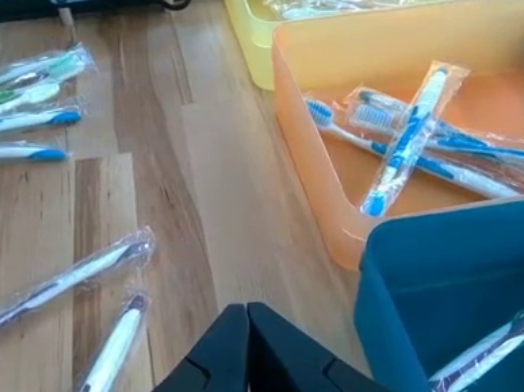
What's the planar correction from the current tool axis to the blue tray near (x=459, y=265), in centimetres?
Right by 13.5 cm, down by 4.6 cm

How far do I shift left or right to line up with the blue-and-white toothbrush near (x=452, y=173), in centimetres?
Right by 15.7 cm

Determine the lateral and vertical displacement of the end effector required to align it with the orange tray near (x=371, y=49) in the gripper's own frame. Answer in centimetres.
Right by 11.6 cm, up by 7.8 cm

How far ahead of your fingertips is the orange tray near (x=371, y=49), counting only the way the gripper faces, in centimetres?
28.1 cm

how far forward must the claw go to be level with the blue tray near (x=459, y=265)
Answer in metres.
0.138 m

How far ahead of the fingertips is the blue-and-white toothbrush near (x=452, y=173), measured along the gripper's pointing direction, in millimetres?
205 mm

